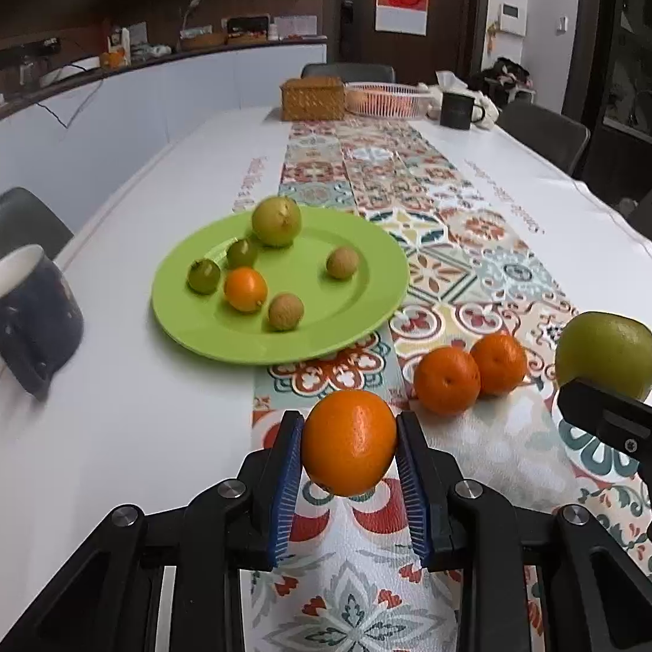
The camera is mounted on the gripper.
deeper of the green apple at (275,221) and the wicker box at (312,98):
The wicker box
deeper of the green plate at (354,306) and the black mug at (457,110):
The black mug
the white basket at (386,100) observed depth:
0.805 meters
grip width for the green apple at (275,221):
0.048 meters
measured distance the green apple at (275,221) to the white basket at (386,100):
0.716 meters
